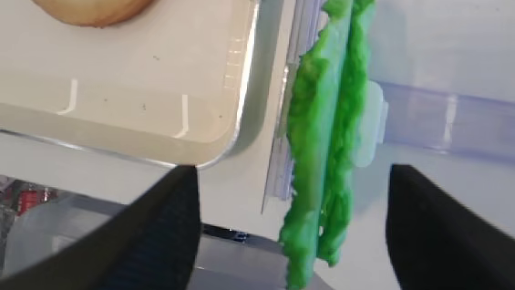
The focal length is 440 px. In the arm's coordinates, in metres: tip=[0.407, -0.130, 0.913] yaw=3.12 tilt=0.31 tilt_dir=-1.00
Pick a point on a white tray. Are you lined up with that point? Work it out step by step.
White tray: at (150, 87)
Going straight down, the gripper lands at: (295, 189)
Offset right in the picture ~ -0.111 m
Offset up in the picture ~ 0.016 m
Picture right, in the arm's axes = (cos(yaw), sin(yaw)) = (cos(3.12), sin(3.12)) = (-1.000, 0.022)
Picture up, in the arm's axes = (-sin(yaw), cos(yaw)) = (-0.022, -1.000)
Move = offset right * picture right + offset up * picture up = -0.111 * (-1.000, 0.022) + 0.016 * (-0.022, -1.000) = (0.111, -0.018) m
Target = tip + move = (0.407, -0.130) + (0.111, -0.018) = (0.518, -0.148) m
Distance to move = sqrt(0.111**2 + (-0.018)**2) = 0.112 m
Lined up (within 0.02 m)? 0.112 >= 0.02, so no
